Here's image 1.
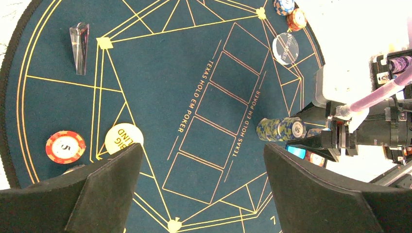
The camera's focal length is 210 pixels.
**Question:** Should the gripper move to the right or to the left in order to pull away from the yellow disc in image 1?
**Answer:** right

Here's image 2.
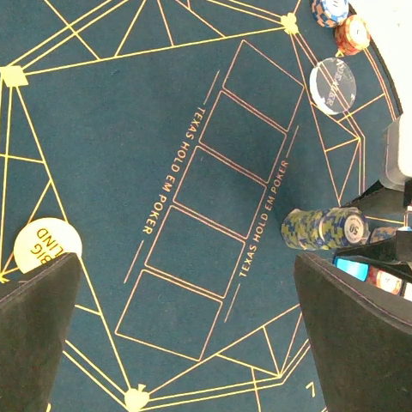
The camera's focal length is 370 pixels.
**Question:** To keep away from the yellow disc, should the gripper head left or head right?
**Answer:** right

